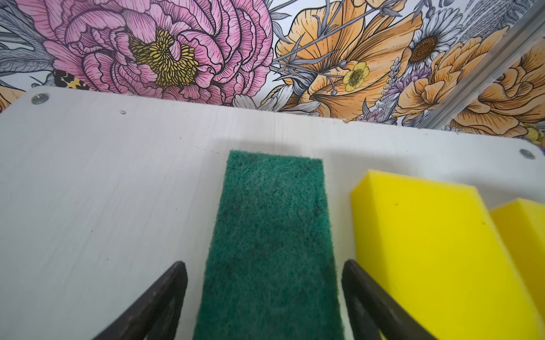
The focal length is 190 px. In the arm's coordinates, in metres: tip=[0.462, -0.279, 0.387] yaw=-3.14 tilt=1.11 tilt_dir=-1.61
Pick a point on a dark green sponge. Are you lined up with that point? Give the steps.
Dark green sponge: at (271, 220)
Where the gripper would land if lowered vertically: (263, 275)
Offset right in the image ≈ 0.005 m
Offset up in the image ≈ 0.026 m
Image right, in the arm's axes = (cos(yaw), sin(yaw)) = (cos(-3.14), sin(-3.14)) = (-1.000, -0.002)
Image up, in the arm's axes = (-sin(yaw), cos(yaw)) = (0.002, -1.000)
Move = offset right × image right + offset up × image up = 0.005 × (-1.000, -0.002) + 0.026 × (0.002, -1.000) = (-0.005, -0.026) m
Goal = tip + move = (0.462, -0.279) + (-0.005, -0.026) = (0.457, -0.305) m
Length of the move = √((-0.005)² + (-0.026)²) = 0.026 m
Lined up (within 0.02 m)? 0.026 ≥ 0.02, so no
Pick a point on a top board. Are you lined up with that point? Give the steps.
Top board: at (102, 191)
Where the gripper would land if lowered vertically: (263, 275)
Offset right in the image ≈ -0.112 m
Offset up in the image ≈ 0.051 m
Image right, in the arm's axes = (cos(yaw), sin(yaw)) = (cos(-3.14), sin(-3.14)) = (-1.000, -0.002)
Image up, in the arm's axes = (-sin(yaw), cos(yaw)) = (0.002, -1.000)
Move = offset right × image right + offset up × image up = -0.112 × (-1.000, -0.002) + 0.051 × (0.002, -1.000) = (0.112, -0.051) m
Goal = tip + move = (0.462, -0.279) + (0.112, -0.051) = (0.574, -0.330) m
Length of the move = √(0.112² + (-0.051)²) = 0.123 m
Lined up (within 0.02 m)? 0.123 ≥ 0.02, so no
